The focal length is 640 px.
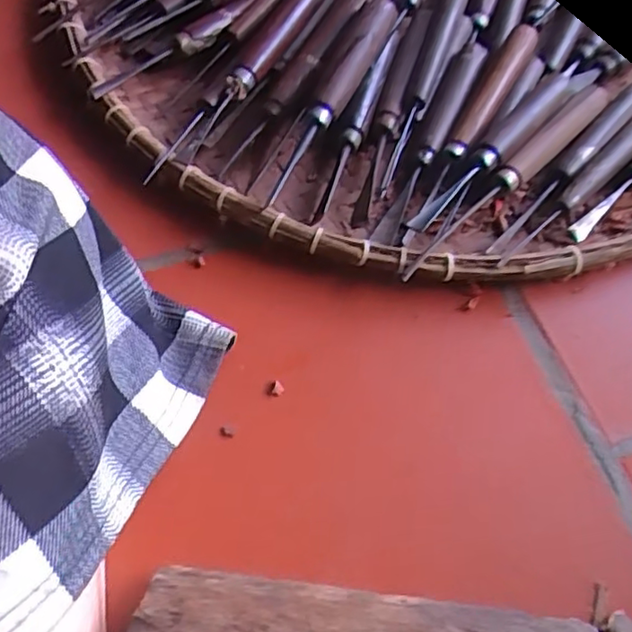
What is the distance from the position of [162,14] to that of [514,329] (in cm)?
30.5

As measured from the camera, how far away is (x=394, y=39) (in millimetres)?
446

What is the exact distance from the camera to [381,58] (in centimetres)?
43.2

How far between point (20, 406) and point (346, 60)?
0.268 m

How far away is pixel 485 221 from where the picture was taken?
1.320ft

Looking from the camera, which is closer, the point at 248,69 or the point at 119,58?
the point at 248,69

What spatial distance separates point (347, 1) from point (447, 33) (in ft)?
0.234

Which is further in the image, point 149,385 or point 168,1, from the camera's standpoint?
point 168,1

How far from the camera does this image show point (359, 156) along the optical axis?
41.3 cm

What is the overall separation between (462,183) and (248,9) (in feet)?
0.633

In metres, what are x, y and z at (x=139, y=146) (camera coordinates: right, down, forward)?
(-0.109, -0.104, 0.397)

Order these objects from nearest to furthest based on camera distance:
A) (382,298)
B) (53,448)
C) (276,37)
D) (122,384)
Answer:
(53,448)
(122,384)
(382,298)
(276,37)

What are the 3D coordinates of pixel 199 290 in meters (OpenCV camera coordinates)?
(-0.068, -0.015, 0.378)

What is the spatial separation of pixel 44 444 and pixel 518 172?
0.300 meters

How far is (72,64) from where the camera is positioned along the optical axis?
41.2 centimetres

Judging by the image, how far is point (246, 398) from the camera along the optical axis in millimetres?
348

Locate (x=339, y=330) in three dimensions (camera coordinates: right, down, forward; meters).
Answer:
(0.013, 0.008, 0.364)

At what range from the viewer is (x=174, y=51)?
433 millimetres

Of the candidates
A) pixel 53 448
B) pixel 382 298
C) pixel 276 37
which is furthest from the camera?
pixel 276 37

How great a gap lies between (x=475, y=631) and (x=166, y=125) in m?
0.338

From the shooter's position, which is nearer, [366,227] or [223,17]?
[366,227]

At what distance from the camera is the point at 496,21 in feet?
1.555

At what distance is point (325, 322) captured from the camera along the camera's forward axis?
1.202ft
